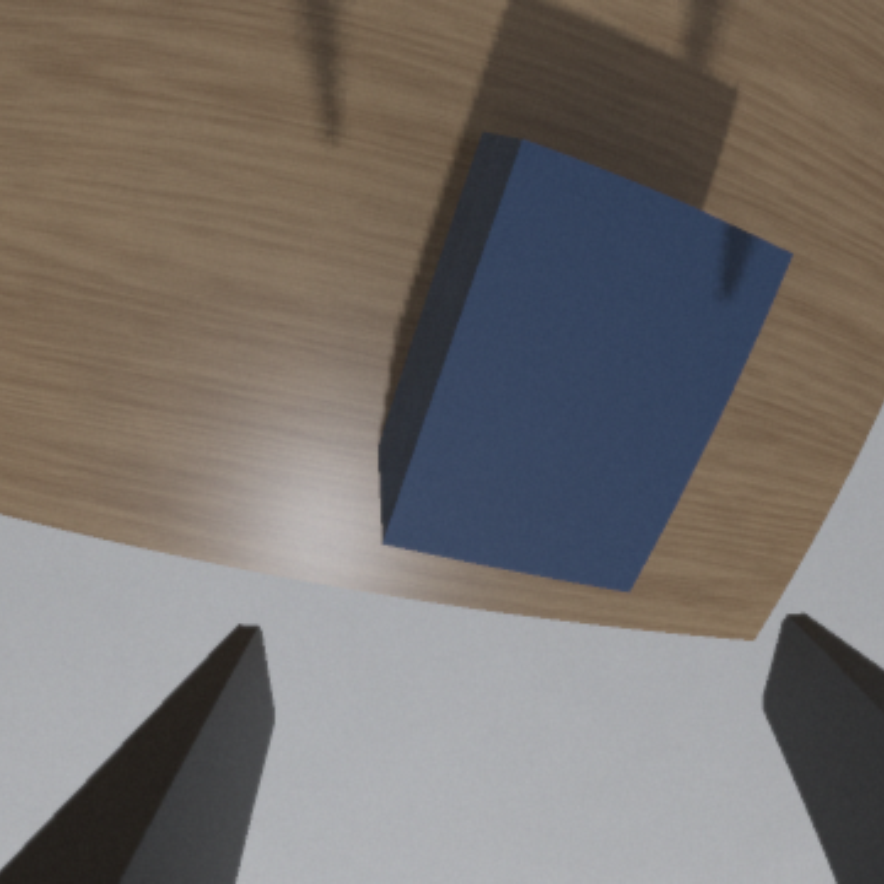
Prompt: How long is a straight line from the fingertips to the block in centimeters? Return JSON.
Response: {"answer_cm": 5.6}

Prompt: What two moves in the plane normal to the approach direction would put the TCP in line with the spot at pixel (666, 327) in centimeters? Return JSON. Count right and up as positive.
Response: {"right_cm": 2.8, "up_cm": 3.7}

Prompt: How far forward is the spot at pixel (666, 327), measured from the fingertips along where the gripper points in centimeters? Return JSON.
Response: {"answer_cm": 4.8}

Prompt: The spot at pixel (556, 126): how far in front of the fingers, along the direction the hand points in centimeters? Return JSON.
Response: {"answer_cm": 8.2}

